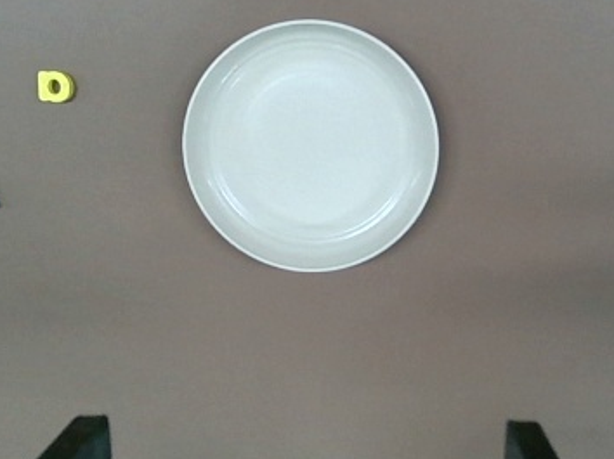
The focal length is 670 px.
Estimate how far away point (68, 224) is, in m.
0.564
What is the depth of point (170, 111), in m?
0.540
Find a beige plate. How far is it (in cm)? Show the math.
Pixel: (309, 144)
Edges: (182, 145), (439, 145)
Apparent size = 439 − 182 = 257 px
Real size ≈ 19.9 cm
Distance = focal length × real size / apparent size = 670 × 19.9 / 257 = 51.9 cm
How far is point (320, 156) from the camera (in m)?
0.542
